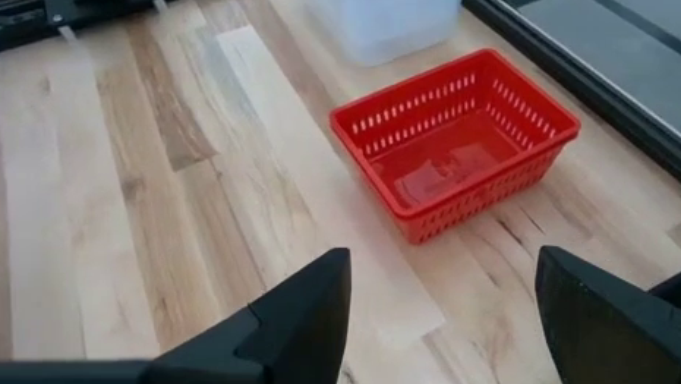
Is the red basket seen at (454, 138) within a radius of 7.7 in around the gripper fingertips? No
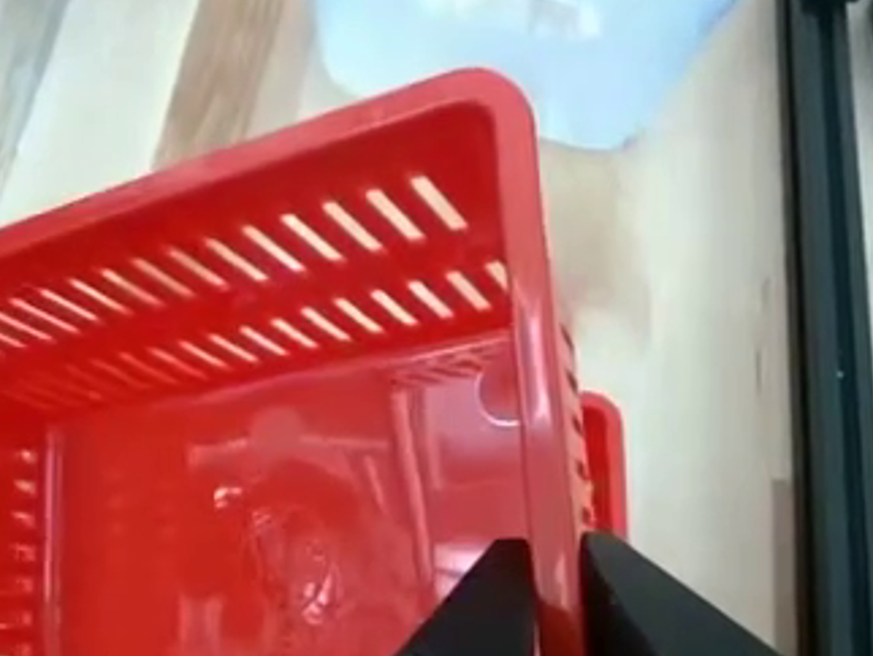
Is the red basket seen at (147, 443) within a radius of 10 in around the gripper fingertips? Yes
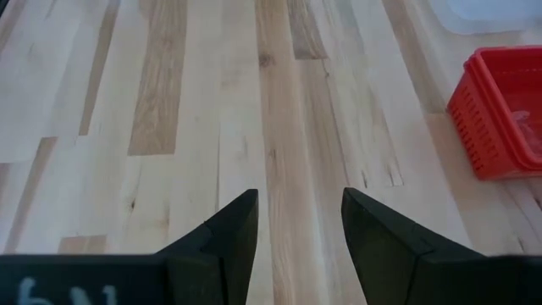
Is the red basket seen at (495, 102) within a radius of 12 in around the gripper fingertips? Yes
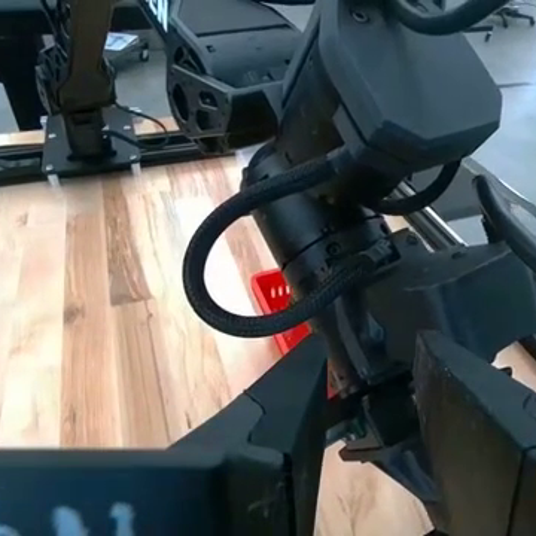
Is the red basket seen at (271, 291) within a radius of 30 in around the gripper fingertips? Yes
